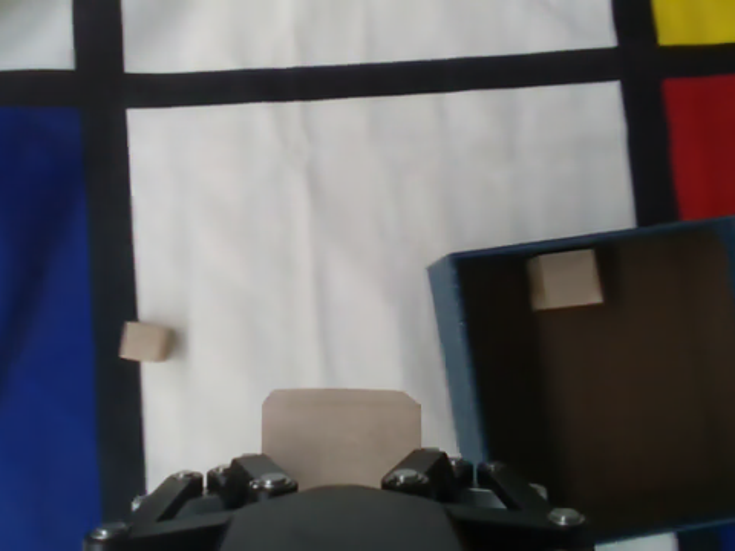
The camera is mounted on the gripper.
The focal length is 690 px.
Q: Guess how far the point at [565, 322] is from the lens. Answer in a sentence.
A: The z-distance from the camera to the point at [565, 322] is 15.9 inches.
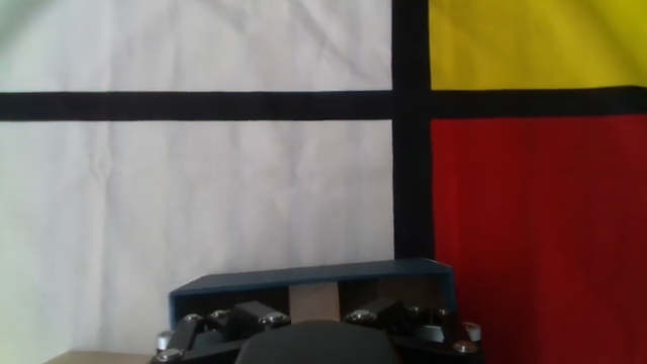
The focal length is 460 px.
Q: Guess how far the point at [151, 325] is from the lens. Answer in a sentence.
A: The z-distance from the camera to the point at [151, 325] is 11.8 inches.
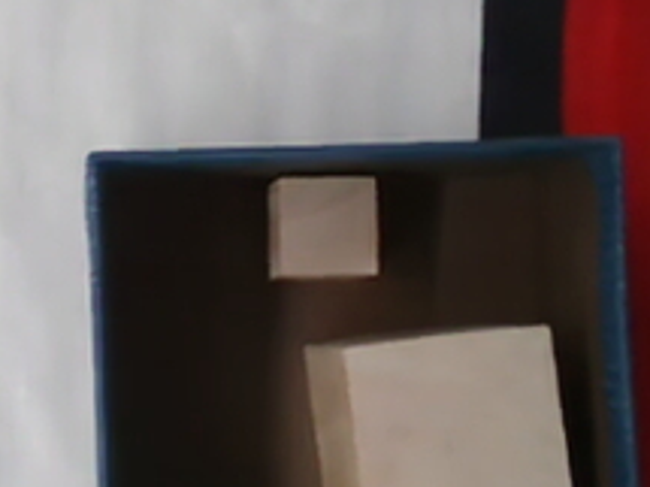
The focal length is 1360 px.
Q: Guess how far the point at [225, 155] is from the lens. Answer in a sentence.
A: The z-distance from the camera to the point at [225, 155] is 14.5 inches.
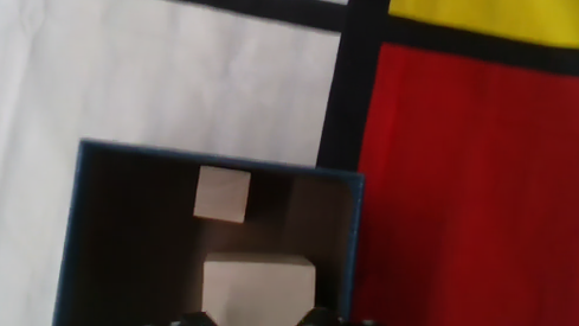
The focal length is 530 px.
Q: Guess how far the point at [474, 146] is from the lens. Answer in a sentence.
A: The z-distance from the camera to the point at [474, 146] is 14.1 inches.
